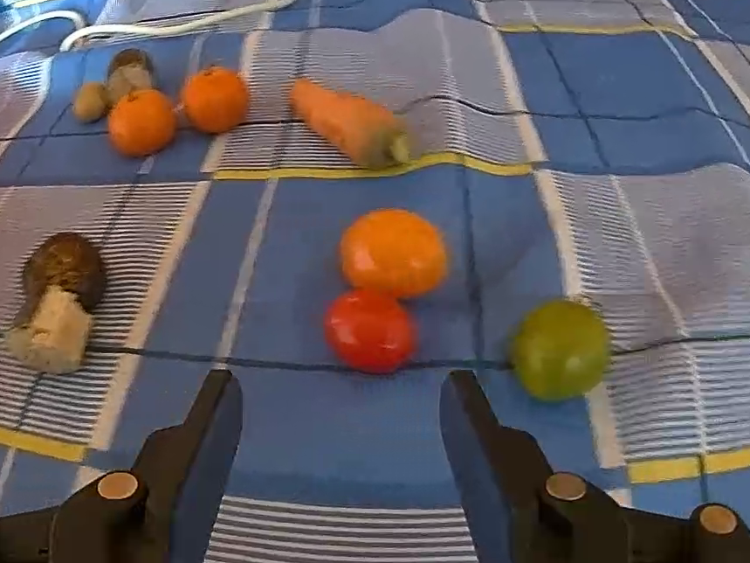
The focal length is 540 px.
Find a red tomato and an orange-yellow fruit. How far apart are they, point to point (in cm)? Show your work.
Red tomato: pixel (368, 329), depth ~ 17.3 cm
Orange-yellow fruit: pixel (392, 249), depth ~ 18.9 cm
Offset across the image ~ 2.7 cm
Depth offset = 18.9 - 17.3 = 1.6 cm
Distance = sqrt(offset across the image**2 + depth offset**2) = sqrt(2.7**2 + 1.6**2) = 3.1 cm
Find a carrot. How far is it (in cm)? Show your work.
Location: (368, 131)
Edge pixels: (334, 144), (368, 99)
Size in the image = sqrt((368 - 334)**2 + (144 - 99)**2) = 56 px
Actual size ~ 2.8 cm
Distance from the camera = focal length * actual size / size in the image = 540 * 2.8 / 56 = 27.0 cm
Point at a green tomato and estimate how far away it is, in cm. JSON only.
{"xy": [561, 340], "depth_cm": 15.3}
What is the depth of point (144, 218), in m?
0.255
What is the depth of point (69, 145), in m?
0.310
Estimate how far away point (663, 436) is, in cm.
14.4
